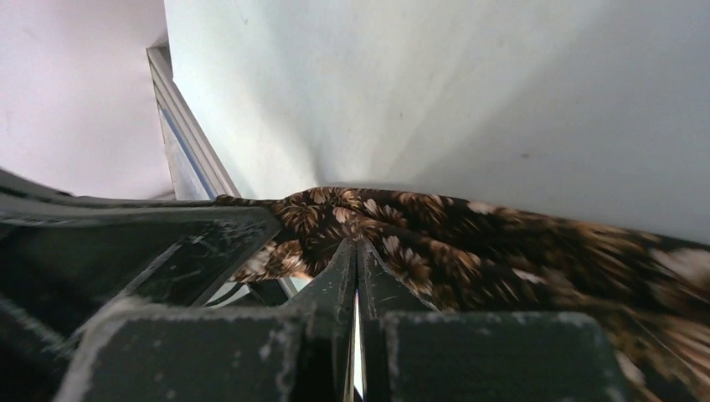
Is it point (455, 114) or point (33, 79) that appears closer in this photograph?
point (455, 114)

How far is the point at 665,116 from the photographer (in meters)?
0.070

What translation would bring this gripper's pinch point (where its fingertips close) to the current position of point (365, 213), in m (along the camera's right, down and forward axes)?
(0.004, -0.013, 0.007)

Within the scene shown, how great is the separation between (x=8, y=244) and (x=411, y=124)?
0.465ft

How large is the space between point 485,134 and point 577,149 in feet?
0.082

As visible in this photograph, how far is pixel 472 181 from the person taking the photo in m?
0.112

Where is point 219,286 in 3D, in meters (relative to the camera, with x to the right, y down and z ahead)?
(-0.059, 0.036, 0.152)

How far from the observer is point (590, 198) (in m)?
0.086

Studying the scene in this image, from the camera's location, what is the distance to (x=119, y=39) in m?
0.369

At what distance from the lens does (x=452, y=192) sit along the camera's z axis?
120mm

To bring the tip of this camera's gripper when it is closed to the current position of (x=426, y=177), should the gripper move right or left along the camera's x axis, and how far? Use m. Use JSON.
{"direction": "right", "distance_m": 0.025}

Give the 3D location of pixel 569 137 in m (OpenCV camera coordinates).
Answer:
(0.050, -0.015, 0.085)

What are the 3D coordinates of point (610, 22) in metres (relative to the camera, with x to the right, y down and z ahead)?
(0.050, -0.036, 0.071)

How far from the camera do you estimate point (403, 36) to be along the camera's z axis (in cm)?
11.3

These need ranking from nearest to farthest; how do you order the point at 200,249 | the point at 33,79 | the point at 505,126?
the point at 505,126, the point at 200,249, the point at 33,79

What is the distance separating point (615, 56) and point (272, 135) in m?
0.178

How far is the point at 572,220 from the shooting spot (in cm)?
9.1

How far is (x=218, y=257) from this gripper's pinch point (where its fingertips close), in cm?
5.9

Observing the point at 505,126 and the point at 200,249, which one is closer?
the point at 505,126

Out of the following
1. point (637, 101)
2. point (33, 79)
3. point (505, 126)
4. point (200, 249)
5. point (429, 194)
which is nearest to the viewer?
point (637, 101)

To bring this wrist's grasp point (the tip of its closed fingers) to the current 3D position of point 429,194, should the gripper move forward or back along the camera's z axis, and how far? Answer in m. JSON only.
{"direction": "back", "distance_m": 0.022}

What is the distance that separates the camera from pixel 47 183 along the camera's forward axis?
0.454 metres

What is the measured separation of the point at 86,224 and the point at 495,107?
146 millimetres

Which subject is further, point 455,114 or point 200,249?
point 200,249

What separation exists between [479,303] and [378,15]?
3.85 inches

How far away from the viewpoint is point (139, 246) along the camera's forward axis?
0.139 meters

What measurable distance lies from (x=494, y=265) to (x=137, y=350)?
0.322ft
